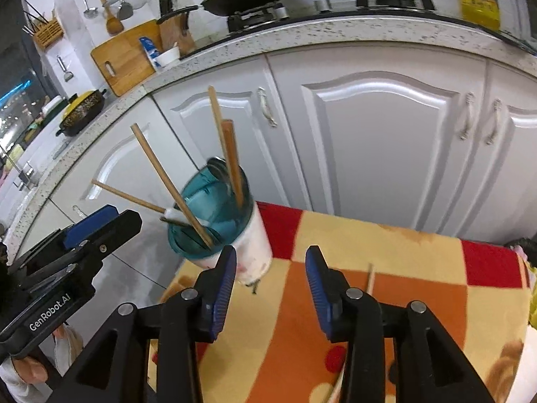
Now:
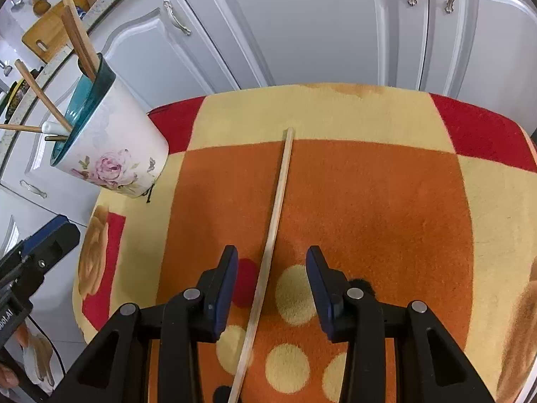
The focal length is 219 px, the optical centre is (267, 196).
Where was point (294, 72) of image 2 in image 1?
[355, 182]
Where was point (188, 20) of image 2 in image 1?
[277, 113]
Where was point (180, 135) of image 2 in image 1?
[283, 243]
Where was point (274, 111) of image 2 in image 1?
[363, 246]
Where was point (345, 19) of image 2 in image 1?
[409, 148]
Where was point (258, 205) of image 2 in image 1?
hidden
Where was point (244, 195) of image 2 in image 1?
hidden
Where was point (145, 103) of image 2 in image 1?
hidden
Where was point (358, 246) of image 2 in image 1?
hidden
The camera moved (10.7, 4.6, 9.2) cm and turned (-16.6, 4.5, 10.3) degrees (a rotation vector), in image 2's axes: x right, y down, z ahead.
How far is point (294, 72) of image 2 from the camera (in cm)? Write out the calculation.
Match in image 1: (355, 182)
Lens distortion: too large to triangulate
Depth ~ 43.7 cm
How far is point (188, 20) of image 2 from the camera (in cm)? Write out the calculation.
Match in image 1: (277, 113)
Lens distortion: too large to triangulate
Depth ~ 32.7 cm
